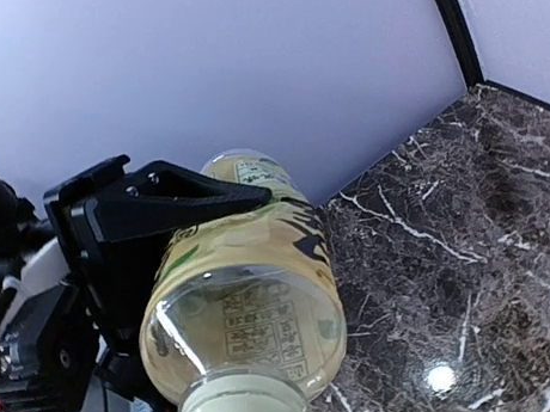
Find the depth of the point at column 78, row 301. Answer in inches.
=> 6.0 inches
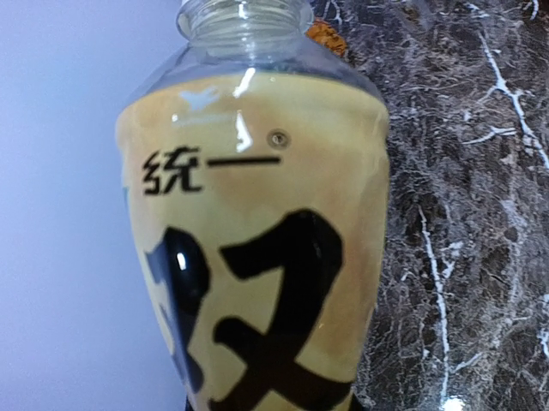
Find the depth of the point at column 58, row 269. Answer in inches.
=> 18.1 inches
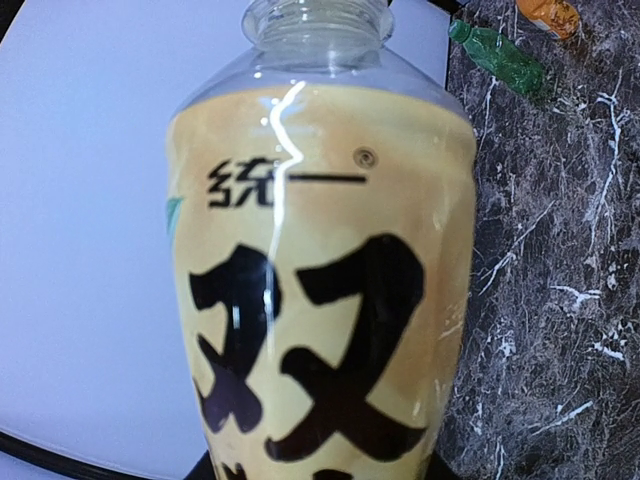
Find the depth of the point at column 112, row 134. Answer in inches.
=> 19.8 inches
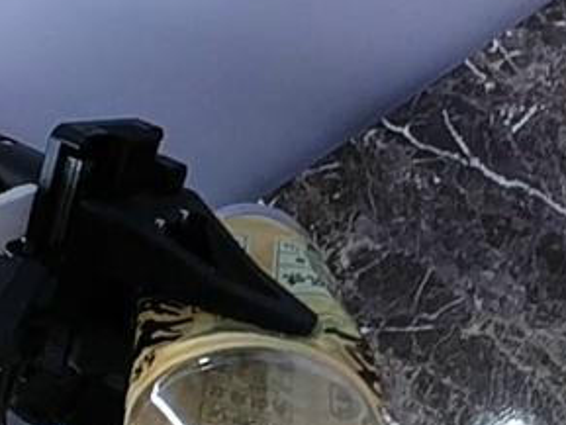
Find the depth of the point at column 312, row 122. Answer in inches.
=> 29.6 inches
